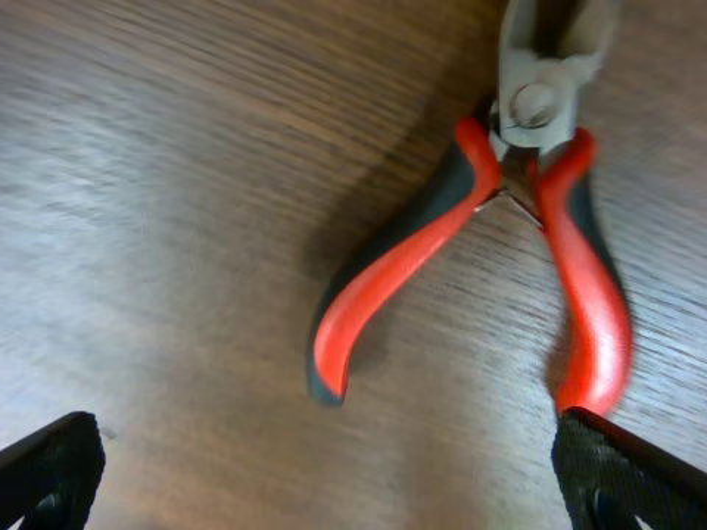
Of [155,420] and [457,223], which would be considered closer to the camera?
[457,223]

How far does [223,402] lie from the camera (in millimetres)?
148

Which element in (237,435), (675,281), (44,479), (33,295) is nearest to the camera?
(44,479)

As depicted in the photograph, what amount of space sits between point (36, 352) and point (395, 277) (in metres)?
0.122

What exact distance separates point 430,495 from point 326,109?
13.1 cm

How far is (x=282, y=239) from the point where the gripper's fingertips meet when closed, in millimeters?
44

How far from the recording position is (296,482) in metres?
0.167

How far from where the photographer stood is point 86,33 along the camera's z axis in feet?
0.294

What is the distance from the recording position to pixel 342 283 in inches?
4.10

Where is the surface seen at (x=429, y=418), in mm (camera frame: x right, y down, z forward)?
(22, 45, 140)

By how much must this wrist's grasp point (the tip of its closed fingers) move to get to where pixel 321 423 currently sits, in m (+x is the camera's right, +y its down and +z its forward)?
(-0.004, 0.015, 0.052)

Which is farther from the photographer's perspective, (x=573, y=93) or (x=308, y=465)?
(x=308, y=465)

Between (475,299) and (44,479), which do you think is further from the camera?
(475,299)

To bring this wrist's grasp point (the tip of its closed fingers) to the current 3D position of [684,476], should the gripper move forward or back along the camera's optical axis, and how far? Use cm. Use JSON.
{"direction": "back", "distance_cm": 2.7}

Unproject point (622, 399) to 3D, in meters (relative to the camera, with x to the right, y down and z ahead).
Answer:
(0.069, 0.035, 0.126)

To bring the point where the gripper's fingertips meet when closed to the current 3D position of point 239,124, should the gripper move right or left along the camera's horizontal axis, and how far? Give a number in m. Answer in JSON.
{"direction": "left", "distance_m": 0.018}

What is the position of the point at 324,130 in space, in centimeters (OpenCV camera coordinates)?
(-0.6, -2.7, 9.5)

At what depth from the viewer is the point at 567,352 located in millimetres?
120

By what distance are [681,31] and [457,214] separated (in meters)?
0.046

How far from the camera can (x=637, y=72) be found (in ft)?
0.274

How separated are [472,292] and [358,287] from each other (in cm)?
3.0

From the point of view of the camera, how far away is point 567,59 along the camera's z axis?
0.252 feet

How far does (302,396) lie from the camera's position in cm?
14.1

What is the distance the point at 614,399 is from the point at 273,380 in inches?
3.45

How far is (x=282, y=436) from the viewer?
153 millimetres

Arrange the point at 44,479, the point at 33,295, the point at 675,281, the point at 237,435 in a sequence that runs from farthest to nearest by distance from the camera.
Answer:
the point at 237,435, the point at 33,295, the point at 675,281, the point at 44,479

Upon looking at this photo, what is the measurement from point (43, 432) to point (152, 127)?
0.204 ft
